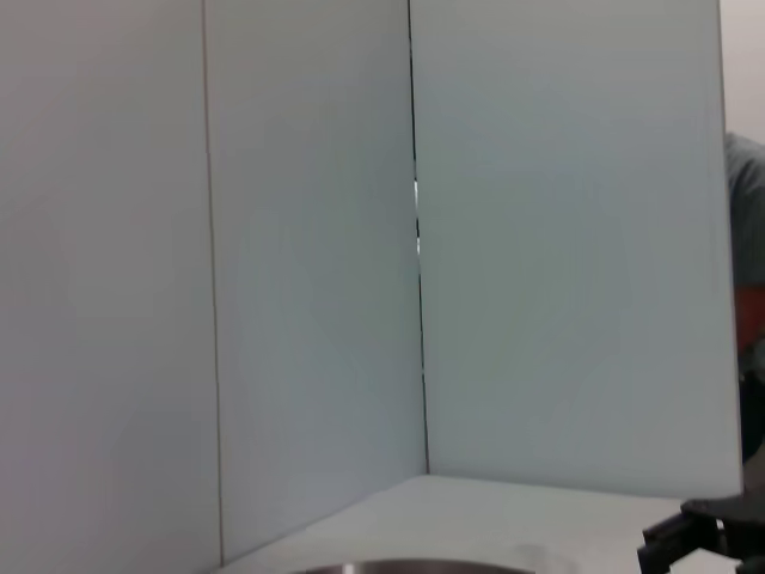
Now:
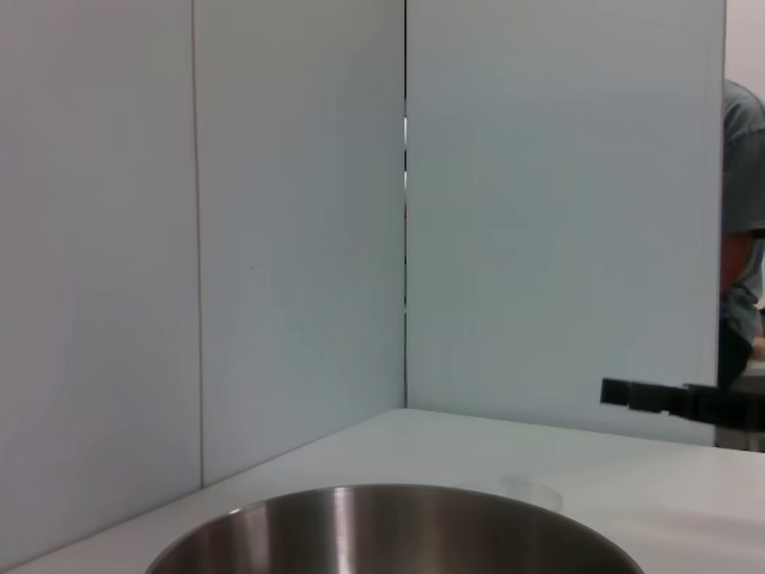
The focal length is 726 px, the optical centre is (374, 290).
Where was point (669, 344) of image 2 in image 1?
[689, 405]
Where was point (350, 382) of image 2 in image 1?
[370, 451]
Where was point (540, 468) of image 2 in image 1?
[563, 536]
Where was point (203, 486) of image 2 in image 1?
[223, 563]
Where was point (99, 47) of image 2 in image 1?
[119, 141]
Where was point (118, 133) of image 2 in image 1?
[137, 220]
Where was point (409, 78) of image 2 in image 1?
[418, 151]
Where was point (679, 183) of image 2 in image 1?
[687, 243]
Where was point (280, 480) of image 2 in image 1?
[299, 555]
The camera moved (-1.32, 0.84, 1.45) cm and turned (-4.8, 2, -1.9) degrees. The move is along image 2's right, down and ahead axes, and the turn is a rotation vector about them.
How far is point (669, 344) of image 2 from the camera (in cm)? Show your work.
Same point in image 1: (689, 405)
Lens distortion: small
Corrected for the turn = (689, 405) rotated by (4.8, -2, 1.9) degrees = (653, 352)
Disparity in x = 653 - 669 = -16 px
Pixels from centre = 653 - 374 = 279 px
Depth = (focal length · move right - pixels from centre · move ahead) / disparity = (726 · (-1.32) - 279 · 1.45) / (-16) = (-958.32 - 404.55) / (-16) = -1362.87 / (-16) = 85.2 cm
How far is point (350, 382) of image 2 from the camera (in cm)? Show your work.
Same point in image 1: (370, 451)
Lens distortion: small
Corrected for the turn = (370, 451) rotated by (4.8, -2, 1.9) degrees = (341, 388)
Disparity in x = 341 - 350 = -9 px, too small to triangulate
Depth ≈ 92.1 cm
